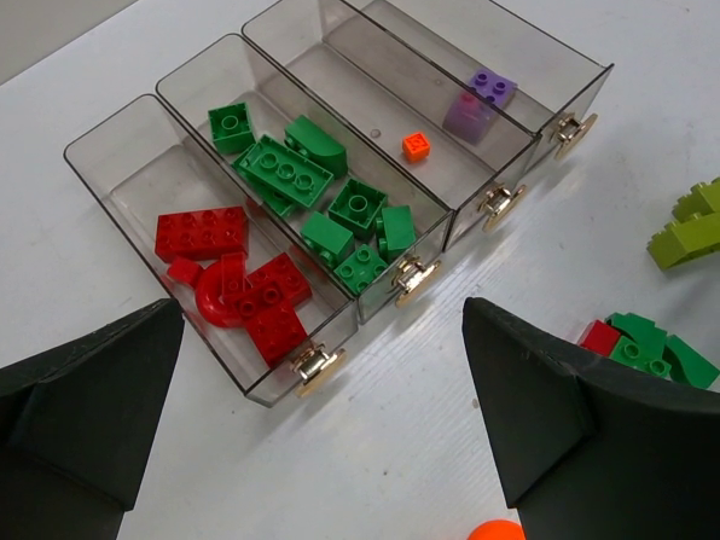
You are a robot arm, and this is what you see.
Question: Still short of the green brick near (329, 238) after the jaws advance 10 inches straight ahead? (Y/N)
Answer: N

